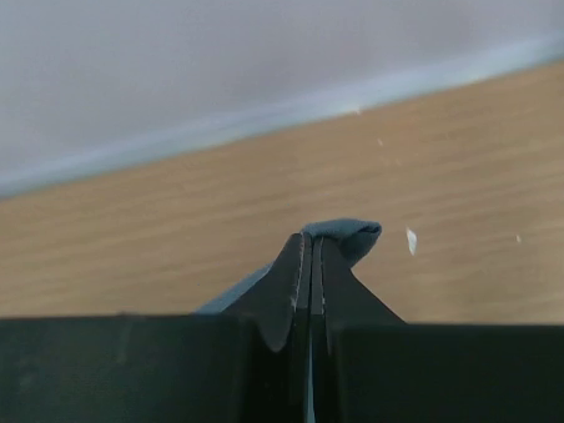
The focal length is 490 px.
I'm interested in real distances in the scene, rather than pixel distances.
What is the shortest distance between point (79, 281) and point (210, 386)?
2.359ft

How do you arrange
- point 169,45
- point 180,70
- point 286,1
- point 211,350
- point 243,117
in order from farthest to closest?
1. point 243,117
2. point 180,70
3. point 169,45
4. point 286,1
5. point 211,350

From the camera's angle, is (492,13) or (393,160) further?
(393,160)

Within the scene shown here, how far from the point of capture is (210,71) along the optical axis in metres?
0.592

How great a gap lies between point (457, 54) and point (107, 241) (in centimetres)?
53.2

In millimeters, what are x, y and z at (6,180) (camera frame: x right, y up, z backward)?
(-427, 50, -790)

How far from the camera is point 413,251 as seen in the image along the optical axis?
1.831 feet

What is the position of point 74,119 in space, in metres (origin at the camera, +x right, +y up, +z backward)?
(-0.274, 0.123, -0.662)

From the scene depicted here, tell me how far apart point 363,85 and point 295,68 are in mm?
100

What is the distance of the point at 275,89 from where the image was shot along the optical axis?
633 millimetres

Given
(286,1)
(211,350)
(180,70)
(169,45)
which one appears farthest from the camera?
(180,70)

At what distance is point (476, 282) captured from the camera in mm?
525

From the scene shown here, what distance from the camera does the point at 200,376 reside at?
0.034 meters

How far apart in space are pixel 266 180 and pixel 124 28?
0.819 feet

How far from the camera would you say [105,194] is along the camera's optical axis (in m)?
0.729

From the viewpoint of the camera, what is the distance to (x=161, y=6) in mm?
489

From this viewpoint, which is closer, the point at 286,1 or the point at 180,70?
the point at 286,1

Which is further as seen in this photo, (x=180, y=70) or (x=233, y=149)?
(x=233, y=149)

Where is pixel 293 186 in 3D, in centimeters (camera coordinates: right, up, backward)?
(1.6, 3.3, -63.5)

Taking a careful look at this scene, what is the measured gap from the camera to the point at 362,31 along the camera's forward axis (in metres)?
0.542

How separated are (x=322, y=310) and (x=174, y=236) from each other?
0.601 metres

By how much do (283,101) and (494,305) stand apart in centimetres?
36.8

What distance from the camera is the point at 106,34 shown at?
0.520 metres
